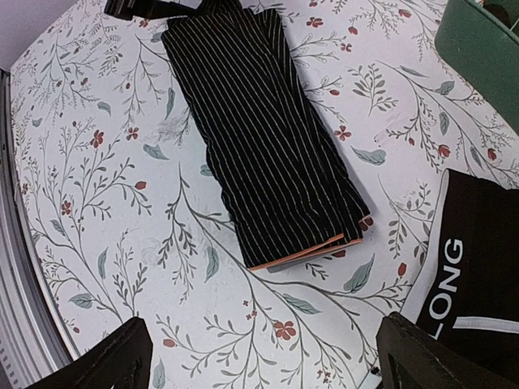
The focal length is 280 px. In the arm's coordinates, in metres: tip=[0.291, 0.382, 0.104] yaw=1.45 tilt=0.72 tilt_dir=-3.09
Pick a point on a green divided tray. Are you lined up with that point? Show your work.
Green divided tray: pixel (473, 40)
Where the gripper would land, going straight down: (284, 301)
Gap right in the picture: about 0.173 m
Gap up in the picture: about 0.185 m
Picture right, in the arm's axes = (cos(yaw), sin(yaw)) = (cos(1.45), sin(1.45)) = (0.121, 0.993)
Picture up, in the arm's axes = (-sin(yaw), cos(yaw)) = (-0.993, 0.121)
Move = gap right * picture right + gap up * picture up = 0.173 * (0.121, 0.993) + 0.185 * (-0.993, 0.121) = (-0.163, 0.194) m
Target = tip + move = (0.291, 0.382) + (-0.163, 0.194) = (0.128, 0.576) m
Distance to move = sqrt((-0.163)^2 + 0.194^2) = 0.253 m
Lined up (within 0.02 m)? 0.253 >= 0.02, so no
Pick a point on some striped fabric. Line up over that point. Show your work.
Striped fabric: pixel (294, 204)
Where the gripper would land, going straight down: (284, 301)
Gap right in the picture: about 0.010 m
Gap up in the picture: about 0.068 m
Picture right, in the arm's axes = (cos(yaw), sin(yaw)) = (cos(1.45), sin(1.45)) = (0.121, 0.993)
Picture up, in the arm's axes = (-sin(yaw), cos(yaw)) = (-0.993, 0.121)
Move = gap right * picture right + gap up * picture up = 0.010 * (0.121, 0.993) + 0.068 * (-0.993, 0.121) = (-0.066, 0.018) m
Target = tip + move = (0.291, 0.382) + (-0.066, 0.018) = (0.225, 0.400) m
Distance to move = sqrt((-0.066)^2 + 0.018^2) = 0.068 m
Lined up to begin with (within 0.02 m)? 0.068 >= 0.02, so no
